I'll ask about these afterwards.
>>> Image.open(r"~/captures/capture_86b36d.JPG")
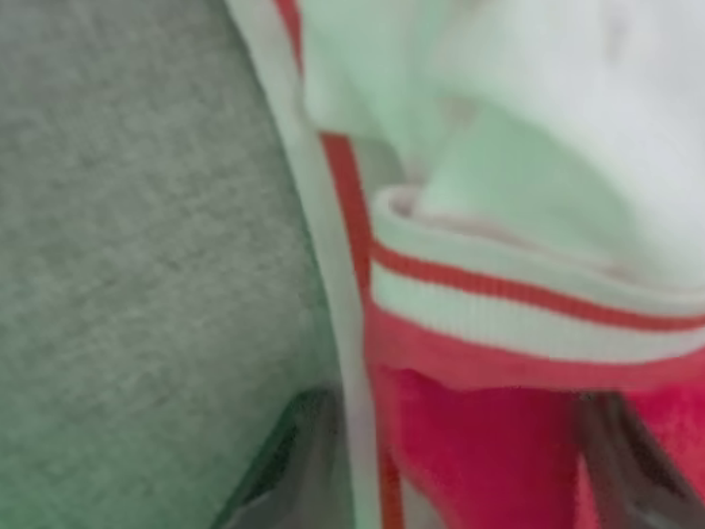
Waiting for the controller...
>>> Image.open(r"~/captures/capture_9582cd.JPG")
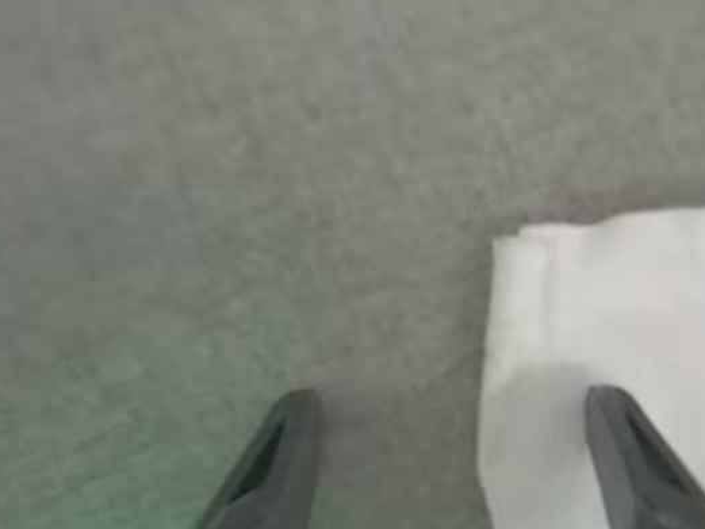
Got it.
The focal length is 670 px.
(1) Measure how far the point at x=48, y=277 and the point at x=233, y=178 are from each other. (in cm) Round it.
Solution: Around 4 centimeters, point to point.
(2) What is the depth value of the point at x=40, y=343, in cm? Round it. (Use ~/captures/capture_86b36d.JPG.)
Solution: Depth: 8 centimeters.
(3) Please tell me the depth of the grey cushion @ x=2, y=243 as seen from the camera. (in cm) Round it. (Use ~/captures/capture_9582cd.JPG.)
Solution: Estimated at 14 centimeters.
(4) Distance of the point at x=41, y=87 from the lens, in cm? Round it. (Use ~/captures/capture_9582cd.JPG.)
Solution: It's 15 centimeters away.
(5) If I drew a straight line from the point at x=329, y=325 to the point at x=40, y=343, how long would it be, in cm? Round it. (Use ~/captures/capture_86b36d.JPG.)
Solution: Straight line: 3 centimeters.
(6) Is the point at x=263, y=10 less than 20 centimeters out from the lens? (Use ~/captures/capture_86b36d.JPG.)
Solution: yes
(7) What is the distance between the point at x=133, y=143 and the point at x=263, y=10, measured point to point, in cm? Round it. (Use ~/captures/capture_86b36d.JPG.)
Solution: Straight line: 2 centimeters.
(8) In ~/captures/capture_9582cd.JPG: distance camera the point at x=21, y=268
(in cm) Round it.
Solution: 14 centimeters or so.
